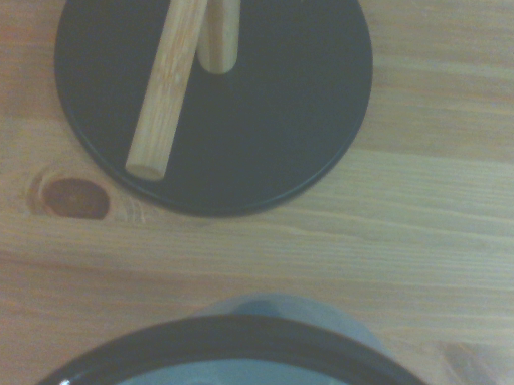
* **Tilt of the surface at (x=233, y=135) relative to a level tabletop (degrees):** 1
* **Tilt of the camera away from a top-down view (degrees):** 10
